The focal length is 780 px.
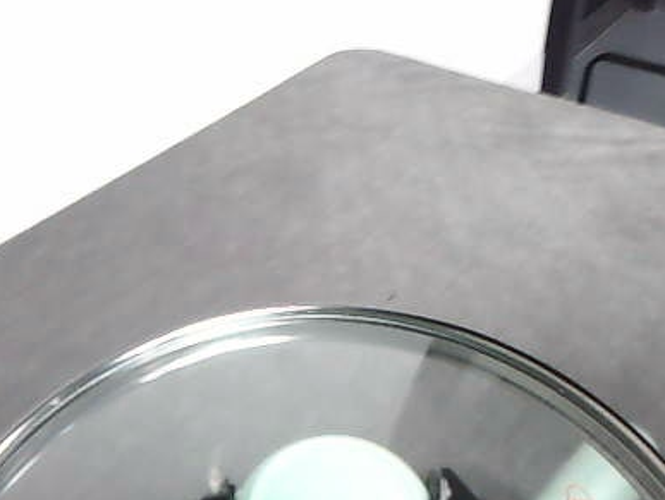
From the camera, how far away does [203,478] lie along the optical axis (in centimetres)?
17.1

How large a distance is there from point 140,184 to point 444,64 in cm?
61.0

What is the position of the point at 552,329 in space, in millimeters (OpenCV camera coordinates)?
(154, 55, 543)

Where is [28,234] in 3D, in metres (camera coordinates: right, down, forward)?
(-0.245, -0.012, 0.635)

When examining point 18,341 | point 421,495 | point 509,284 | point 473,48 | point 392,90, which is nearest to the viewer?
point 421,495

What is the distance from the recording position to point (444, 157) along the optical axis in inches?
28.54

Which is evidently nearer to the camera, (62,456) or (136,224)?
(62,456)

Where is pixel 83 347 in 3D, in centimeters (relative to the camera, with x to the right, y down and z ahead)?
(-16.9, 6.7, 52.8)

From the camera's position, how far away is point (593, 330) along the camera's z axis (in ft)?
1.776

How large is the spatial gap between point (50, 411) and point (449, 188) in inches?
21.60

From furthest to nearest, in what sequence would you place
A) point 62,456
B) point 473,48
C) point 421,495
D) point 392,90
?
point 473,48
point 392,90
point 62,456
point 421,495

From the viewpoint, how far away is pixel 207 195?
678 millimetres

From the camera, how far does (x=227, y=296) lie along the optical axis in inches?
22.48

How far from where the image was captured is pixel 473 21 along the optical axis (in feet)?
3.897

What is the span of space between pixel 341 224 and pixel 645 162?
289 mm

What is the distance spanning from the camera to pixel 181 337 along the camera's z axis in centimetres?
18.3

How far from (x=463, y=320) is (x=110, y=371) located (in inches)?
15.82

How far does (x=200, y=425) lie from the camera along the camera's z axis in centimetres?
17.5

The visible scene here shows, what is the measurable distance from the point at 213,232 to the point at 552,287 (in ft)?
0.879

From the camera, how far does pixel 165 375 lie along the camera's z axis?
0.179 meters

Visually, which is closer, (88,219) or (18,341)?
(18,341)

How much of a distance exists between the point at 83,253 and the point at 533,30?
101.8 centimetres

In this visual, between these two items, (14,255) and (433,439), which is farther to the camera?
(14,255)
